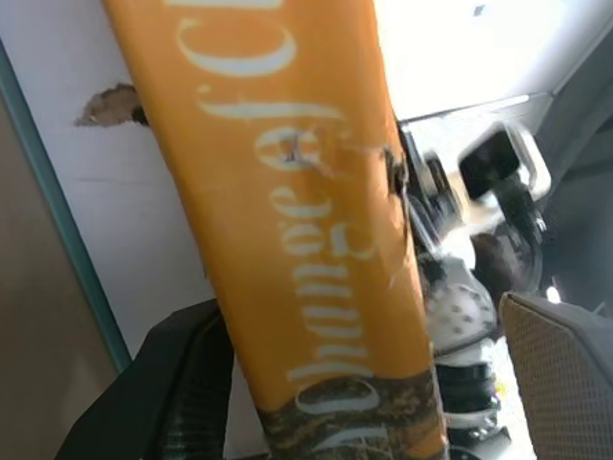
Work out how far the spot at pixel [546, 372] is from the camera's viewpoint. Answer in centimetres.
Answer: About 8.6cm.
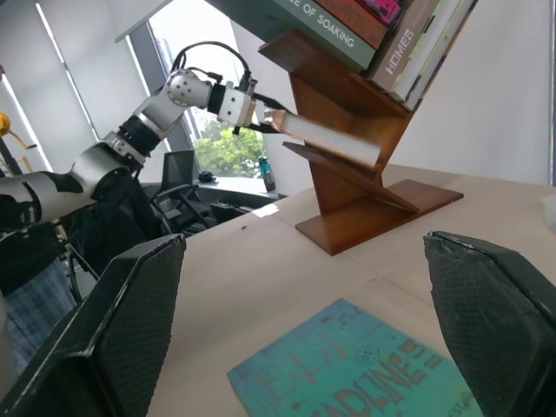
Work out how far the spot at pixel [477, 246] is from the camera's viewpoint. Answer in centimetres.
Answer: About 8.0cm.
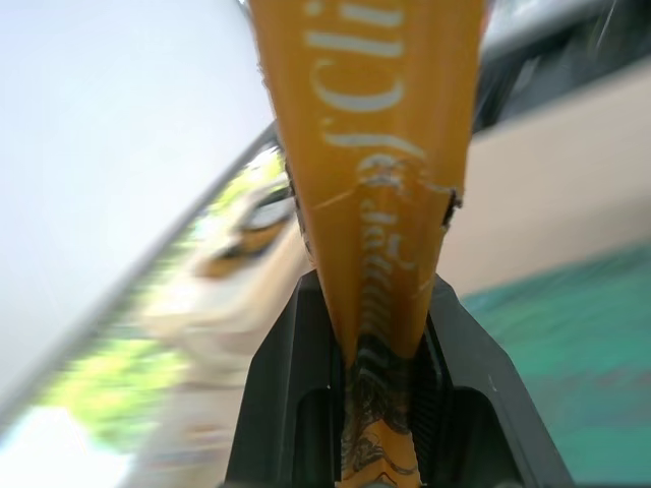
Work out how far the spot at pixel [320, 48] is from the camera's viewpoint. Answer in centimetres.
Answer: About 5.0cm.
